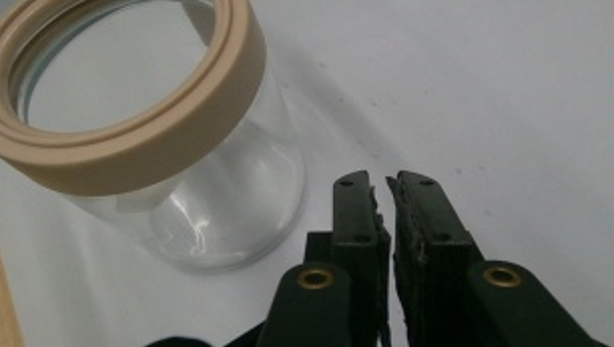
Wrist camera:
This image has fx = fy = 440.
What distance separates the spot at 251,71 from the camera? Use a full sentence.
The range from the camera to the spot at 251,71 is 124 millimeters.
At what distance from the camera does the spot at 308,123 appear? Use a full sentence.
The spot at 308,123 has a depth from the camera of 214 millimeters.
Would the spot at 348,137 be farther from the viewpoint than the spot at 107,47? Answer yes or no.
No
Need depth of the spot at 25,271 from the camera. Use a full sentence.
Relative to the camera, the spot at 25,271 sits at a depth of 204 millimeters.
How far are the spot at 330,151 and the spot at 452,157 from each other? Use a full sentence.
The actual distance between the spot at 330,151 and the spot at 452,157 is close to 56 millimeters.
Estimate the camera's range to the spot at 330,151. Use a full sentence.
The distance between the lens and the spot at 330,151 is 204 millimeters.
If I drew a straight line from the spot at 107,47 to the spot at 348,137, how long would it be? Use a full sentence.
A straight line from the spot at 107,47 to the spot at 348,137 would be 159 millimeters long.
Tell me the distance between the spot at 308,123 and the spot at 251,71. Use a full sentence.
As the crow flies, the spot at 308,123 to the spot at 251,71 is 91 millimeters.
